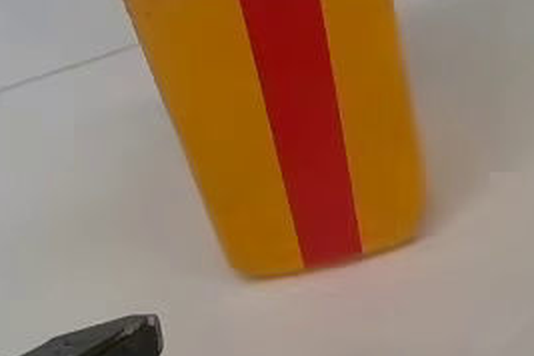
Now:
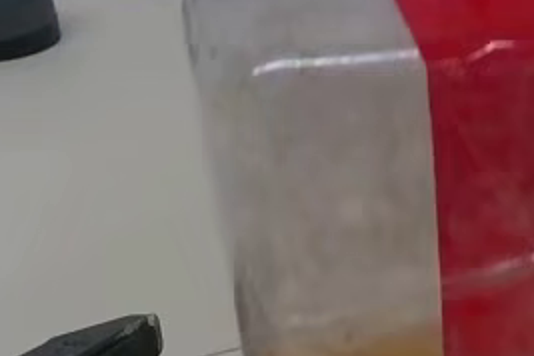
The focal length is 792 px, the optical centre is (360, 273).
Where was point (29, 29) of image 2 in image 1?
out of view
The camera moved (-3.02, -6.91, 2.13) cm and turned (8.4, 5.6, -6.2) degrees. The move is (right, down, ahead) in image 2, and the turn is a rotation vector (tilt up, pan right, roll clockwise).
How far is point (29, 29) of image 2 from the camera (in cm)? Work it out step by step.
In image 1: out of view, so can't triangulate
Depth ≈ 41.2 cm
